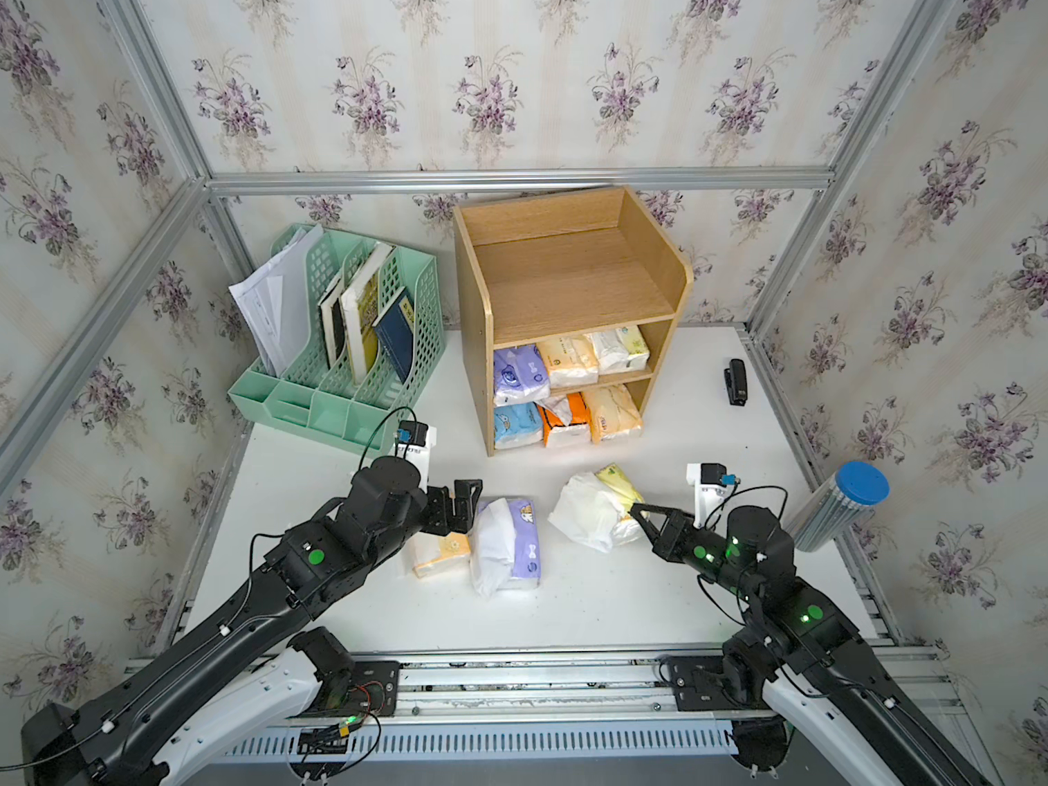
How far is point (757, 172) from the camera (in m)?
0.975
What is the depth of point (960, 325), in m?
0.743
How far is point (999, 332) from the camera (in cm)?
68.9
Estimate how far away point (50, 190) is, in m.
0.656
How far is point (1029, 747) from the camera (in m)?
0.649
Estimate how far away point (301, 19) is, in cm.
78.6
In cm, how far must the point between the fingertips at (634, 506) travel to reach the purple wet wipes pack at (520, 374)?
27.7
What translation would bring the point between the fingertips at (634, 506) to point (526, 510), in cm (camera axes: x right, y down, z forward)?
-16.2, 3.1, 9.6
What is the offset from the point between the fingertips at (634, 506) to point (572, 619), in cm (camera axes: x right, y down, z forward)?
-8.9, 19.5, 4.5
